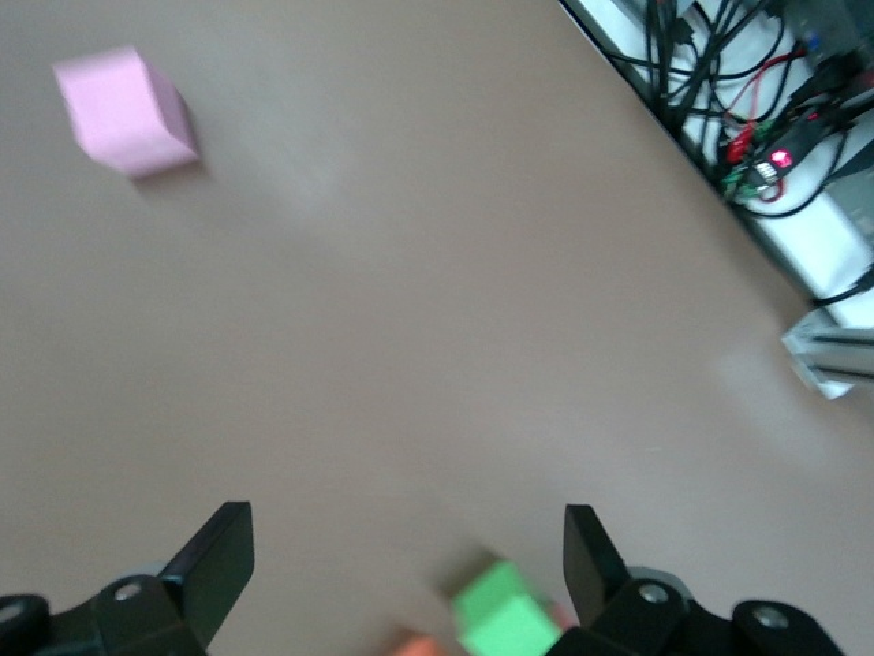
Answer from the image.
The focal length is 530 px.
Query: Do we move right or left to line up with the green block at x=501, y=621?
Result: Right
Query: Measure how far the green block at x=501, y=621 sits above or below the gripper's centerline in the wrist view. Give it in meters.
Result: Down: 0.195 m
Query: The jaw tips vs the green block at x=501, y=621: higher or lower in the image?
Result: Higher
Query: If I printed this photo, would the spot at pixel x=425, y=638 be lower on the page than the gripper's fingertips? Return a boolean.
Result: True
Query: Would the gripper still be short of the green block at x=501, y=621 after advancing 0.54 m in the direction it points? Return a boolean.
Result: False
